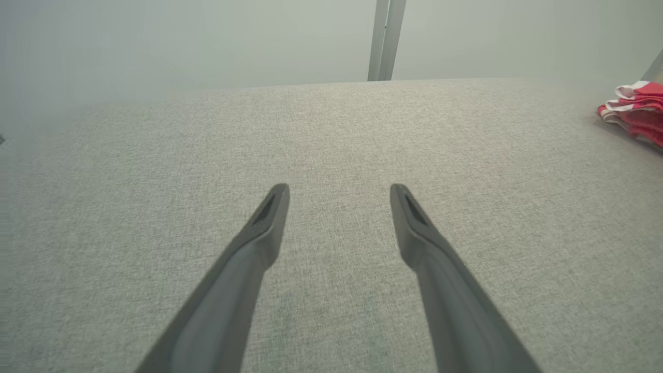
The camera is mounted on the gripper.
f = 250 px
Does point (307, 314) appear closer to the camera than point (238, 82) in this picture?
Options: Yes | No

Yes

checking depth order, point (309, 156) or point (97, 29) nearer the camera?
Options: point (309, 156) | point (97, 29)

point (309, 156)

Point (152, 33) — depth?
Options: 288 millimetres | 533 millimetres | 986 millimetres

533 millimetres

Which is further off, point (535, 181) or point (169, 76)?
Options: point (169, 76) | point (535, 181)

point (169, 76)

